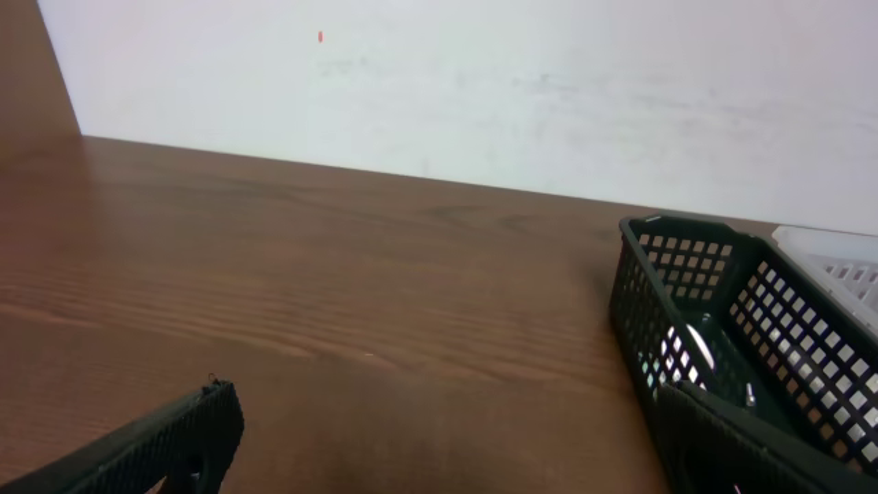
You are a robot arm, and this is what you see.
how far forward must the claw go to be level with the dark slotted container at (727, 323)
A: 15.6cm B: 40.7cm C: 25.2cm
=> C
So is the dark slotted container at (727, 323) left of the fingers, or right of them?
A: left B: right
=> B
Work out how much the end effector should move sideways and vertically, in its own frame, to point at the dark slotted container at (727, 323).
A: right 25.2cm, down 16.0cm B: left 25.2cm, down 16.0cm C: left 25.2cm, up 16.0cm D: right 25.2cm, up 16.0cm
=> A
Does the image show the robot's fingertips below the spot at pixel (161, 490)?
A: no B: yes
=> A
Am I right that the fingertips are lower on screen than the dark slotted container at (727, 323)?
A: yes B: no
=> A
